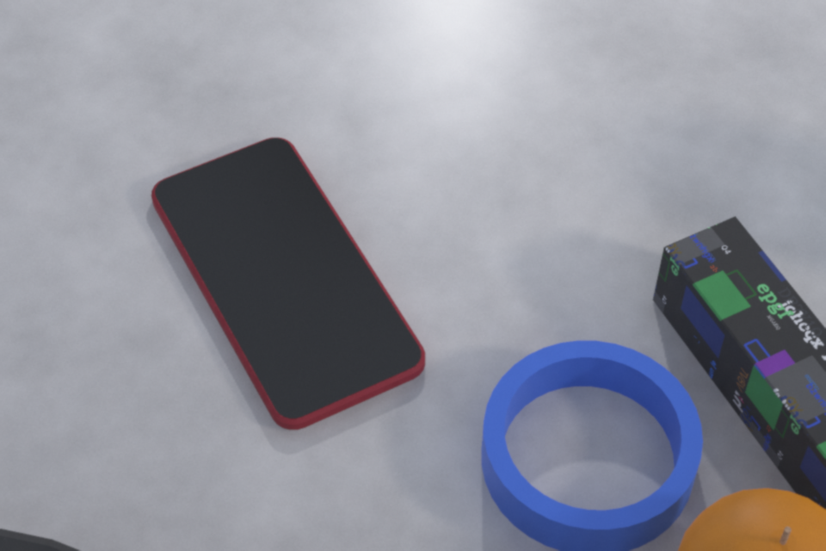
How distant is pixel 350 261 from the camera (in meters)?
0.783

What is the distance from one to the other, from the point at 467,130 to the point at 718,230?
153 mm

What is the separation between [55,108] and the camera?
0.850 metres

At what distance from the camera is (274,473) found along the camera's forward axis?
2.377 feet

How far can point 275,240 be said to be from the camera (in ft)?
2.591

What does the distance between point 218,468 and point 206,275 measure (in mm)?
100

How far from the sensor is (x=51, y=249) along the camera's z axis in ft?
2.612

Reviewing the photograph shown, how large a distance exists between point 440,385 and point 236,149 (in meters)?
0.173

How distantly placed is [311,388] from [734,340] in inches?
7.38

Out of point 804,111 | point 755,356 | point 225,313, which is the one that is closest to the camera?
point 755,356

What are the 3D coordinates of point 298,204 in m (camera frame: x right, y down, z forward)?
(-0.056, -0.034, 0.803)

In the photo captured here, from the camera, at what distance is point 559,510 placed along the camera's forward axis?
0.688m

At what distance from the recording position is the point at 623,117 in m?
0.848

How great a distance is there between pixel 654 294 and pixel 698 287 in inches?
1.78

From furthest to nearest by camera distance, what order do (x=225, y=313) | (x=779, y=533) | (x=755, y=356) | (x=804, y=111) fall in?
(x=804, y=111) > (x=225, y=313) > (x=755, y=356) > (x=779, y=533)

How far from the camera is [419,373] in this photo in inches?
29.59

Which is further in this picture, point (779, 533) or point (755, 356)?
point (755, 356)

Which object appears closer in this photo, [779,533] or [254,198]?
[779,533]

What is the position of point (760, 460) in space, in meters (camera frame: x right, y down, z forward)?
(0.153, 0.081, 0.730)

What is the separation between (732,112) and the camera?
0.851 meters

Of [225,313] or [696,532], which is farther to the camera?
[225,313]

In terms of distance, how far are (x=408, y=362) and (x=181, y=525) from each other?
0.125 metres

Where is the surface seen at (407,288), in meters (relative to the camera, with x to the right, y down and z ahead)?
(-0.003, 0.006, 0.784)
